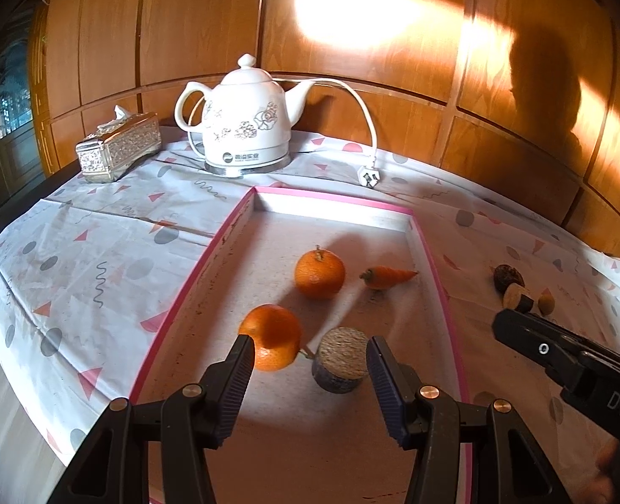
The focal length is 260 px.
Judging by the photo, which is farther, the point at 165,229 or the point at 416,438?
the point at 165,229

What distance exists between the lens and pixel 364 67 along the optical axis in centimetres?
39.2

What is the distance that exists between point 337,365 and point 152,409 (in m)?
0.10

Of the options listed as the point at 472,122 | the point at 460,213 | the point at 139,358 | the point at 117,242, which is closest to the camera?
the point at 139,358

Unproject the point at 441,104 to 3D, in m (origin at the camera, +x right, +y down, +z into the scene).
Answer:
(0.250, -0.288, 0.394)

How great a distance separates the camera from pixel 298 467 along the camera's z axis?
0.11 metres

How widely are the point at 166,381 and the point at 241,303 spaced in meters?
0.08

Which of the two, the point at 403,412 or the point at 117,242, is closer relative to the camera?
the point at 403,412

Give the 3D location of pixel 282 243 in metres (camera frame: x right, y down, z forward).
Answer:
(-0.028, -0.008, 0.258)

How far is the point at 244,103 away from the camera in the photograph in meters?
0.33

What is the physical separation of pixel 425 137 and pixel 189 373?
527mm

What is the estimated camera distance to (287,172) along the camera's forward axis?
0.40 metres

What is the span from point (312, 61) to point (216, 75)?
227mm

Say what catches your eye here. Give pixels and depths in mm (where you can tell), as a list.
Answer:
- white floral kettle (248, 120): 341 mm
- small carrot (388, 276): 204 mm
- silver tissue box (119, 147): 375 mm
- patterned cloth (79, 247)
- loose plug (370, 176): 390 mm
- pink-rimmed tray (197, 274): 182 mm

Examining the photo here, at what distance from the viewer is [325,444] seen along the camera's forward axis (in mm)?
120

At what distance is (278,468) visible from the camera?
10.6cm

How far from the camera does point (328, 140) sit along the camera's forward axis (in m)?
0.46

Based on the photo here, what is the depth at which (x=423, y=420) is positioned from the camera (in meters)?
0.06
